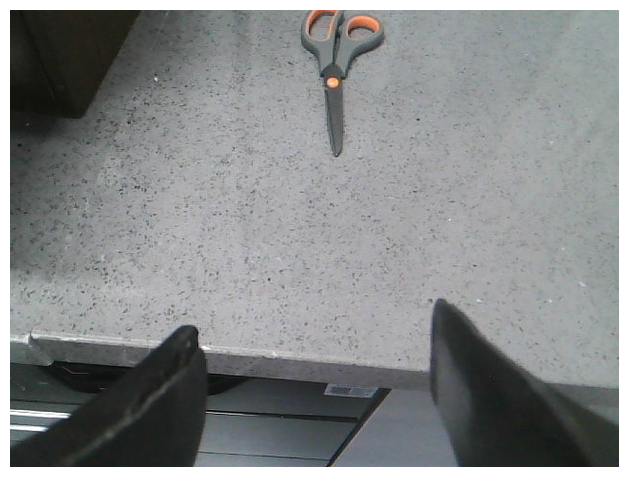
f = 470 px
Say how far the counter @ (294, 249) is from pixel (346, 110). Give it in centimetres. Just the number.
14.7

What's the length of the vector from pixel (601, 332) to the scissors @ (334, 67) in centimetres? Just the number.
28.8

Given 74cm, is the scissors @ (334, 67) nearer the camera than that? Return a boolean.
True

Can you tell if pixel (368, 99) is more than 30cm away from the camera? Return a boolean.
True

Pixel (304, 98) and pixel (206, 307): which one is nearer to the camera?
pixel (206, 307)

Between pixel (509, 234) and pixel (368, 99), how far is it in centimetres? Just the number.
16.4

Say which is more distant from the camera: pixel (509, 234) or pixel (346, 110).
pixel (346, 110)

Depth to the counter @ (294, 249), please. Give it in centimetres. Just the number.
31.0

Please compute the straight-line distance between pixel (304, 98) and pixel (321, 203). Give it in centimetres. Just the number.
11.3

